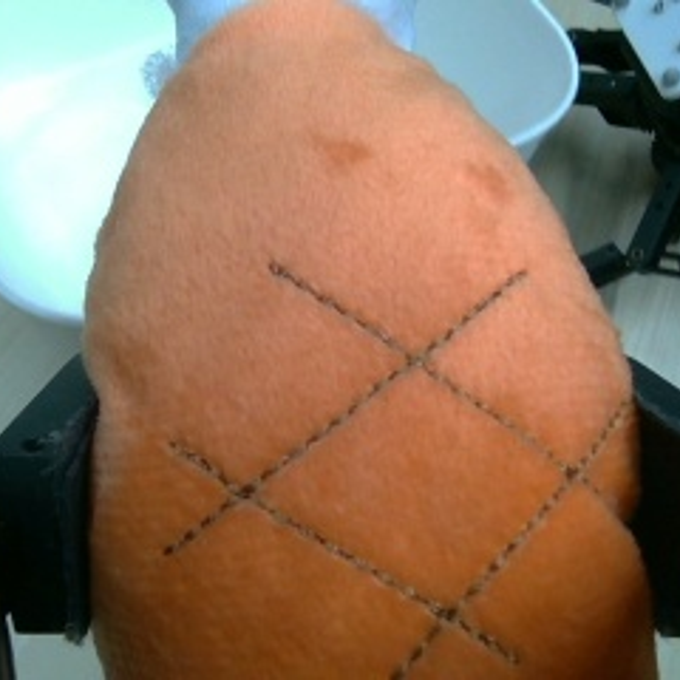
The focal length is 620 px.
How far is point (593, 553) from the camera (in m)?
0.066
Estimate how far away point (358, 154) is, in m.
0.068
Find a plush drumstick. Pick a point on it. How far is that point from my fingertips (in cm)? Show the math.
Where the fingertips would meet: pixel (344, 381), depth ≈ 11.4 cm
Plush drumstick: pixel (364, 449), depth ≈ 6.3 cm
Ahead = object depth - fingertip depth = 6.3 - 11.4 = -5.1 cm
Right of the fingertips ≈ -0.2 cm
Down from the fingertips ≈ 0.4 cm
Distance = sqrt(ahead^2 + right^2 + down^2) = sqrt((-5.1)^2 + (-0.2)^2 + 0.4^2) = 5.1 cm
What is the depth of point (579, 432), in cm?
6.7
